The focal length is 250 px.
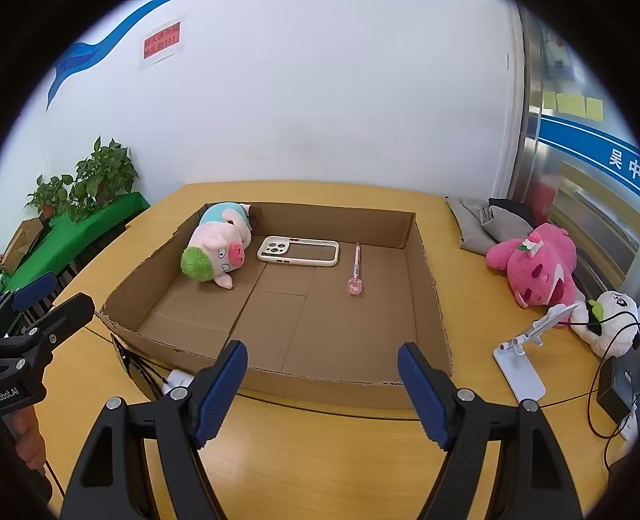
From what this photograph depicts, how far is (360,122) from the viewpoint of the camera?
0.703 metres

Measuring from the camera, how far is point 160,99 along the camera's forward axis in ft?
2.206

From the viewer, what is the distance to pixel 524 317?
33.4 centimetres

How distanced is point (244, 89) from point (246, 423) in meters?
0.959

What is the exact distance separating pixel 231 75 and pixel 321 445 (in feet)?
3.439

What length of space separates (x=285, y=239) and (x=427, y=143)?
0.620 meters

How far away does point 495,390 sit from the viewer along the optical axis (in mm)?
239

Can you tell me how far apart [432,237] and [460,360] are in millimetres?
342

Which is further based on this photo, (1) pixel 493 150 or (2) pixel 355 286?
(1) pixel 493 150

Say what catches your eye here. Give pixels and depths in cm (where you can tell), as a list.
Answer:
- white panda plush [612, 320]
- white phone stand [524, 360]: 25.9 cm
- white earbud case [178, 380]: 23.7 cm
- cream phone case [298, 251]: 46.6 cm
- pink pen [355, 270]: 40.8 cm
- pink bear plush [538, 266]

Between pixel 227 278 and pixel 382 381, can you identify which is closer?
pixel 382 381

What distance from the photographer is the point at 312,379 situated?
190mm

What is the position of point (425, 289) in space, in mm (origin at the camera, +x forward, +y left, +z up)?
(309, -138, -17)

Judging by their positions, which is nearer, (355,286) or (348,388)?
(348,388)

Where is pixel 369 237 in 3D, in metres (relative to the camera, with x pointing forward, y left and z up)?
(0.481, -0.093, 0.078)

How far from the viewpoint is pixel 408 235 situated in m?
0.459

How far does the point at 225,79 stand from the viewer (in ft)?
2.077

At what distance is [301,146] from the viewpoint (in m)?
0.788
